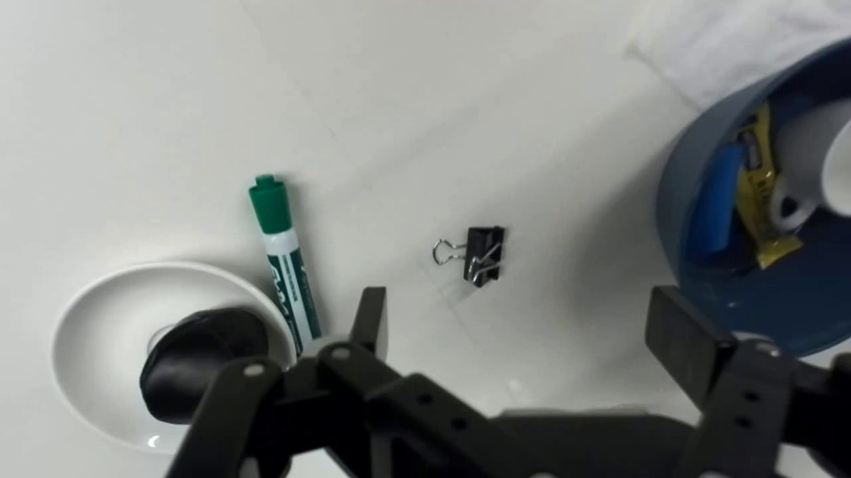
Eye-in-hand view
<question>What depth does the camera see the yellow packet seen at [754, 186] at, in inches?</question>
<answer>Roughly 11.4 inches.</answer>
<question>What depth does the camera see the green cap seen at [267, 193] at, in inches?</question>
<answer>Roughly 9.5 inches.</answer>
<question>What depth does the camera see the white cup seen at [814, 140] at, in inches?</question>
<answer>Roughly 10.4 inches.</answer>
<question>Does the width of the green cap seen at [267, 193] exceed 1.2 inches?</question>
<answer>no</answer>
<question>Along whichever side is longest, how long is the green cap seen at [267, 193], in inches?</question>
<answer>Roughly 1.2 inches.</answer>
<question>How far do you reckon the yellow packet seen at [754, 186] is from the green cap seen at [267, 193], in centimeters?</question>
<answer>Around 27.8 centimeters.</answer>
